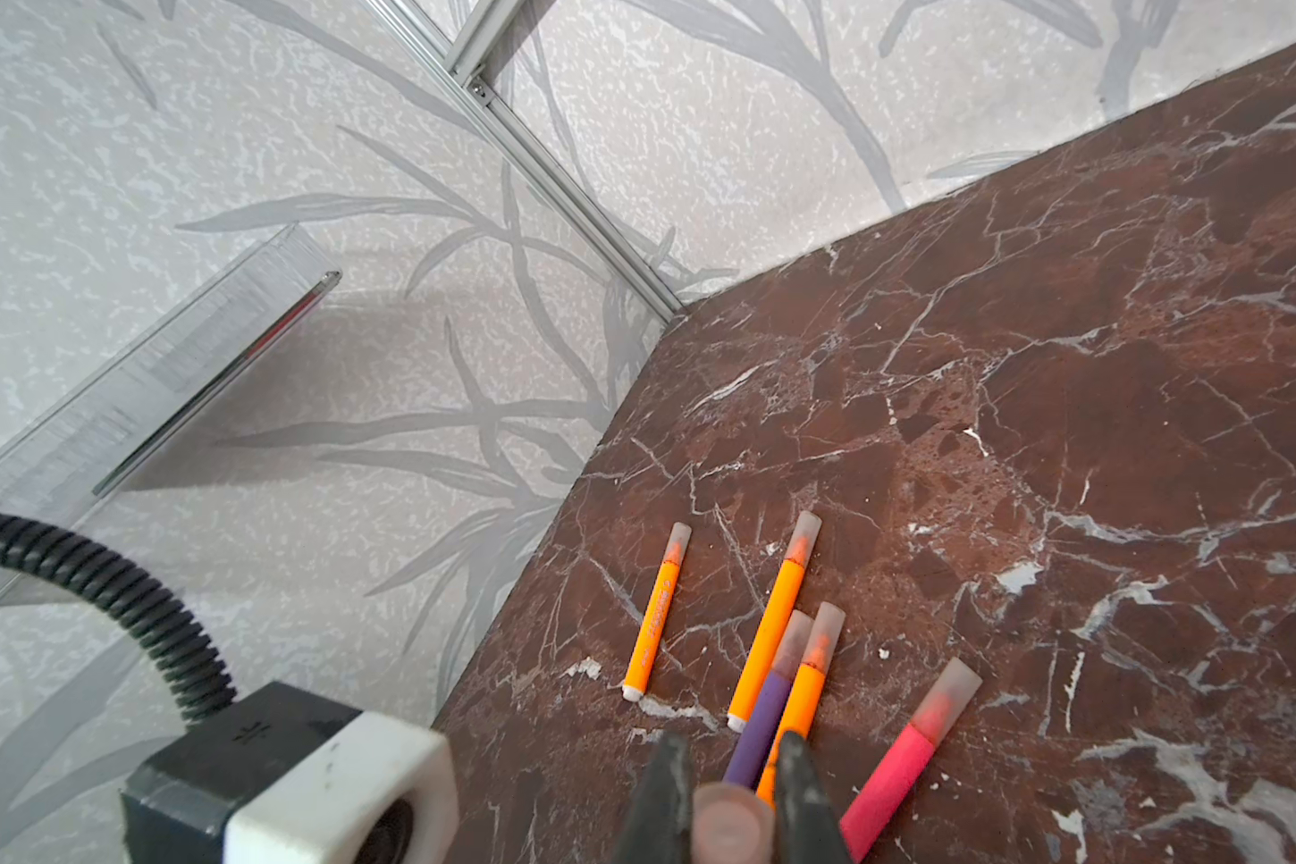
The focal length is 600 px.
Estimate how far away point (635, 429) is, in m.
0.718
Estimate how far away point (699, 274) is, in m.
0.860
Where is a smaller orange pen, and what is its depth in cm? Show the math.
Pixel: (635, 683)
Opposite edges: (630, 700), (685, 525)
Size in the image = √((685 − 630)² + (700 − 525)²) = 183 px
Physical size ≈ 13.2 cm
Distance from the camera = focal length × physical size ÷ size in the image = 600 × 13.2 ÷ 183 = 43.3 cm
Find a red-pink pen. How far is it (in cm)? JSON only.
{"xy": [903, 764], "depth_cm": 26.8}
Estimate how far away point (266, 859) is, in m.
0.097
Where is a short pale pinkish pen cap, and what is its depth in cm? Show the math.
Pixel: (951, 693)
Opposite edges: (922, 734), (969, 667)
Size in the image = √((969 − 922)² + (734 − 667)²) = 82 px
Physical size ≈ 3.5 cm
Distance from the camera = focal length × physical size ÷ size in the image = 600 × 3.5 ÷ 82 = 25.6 cm
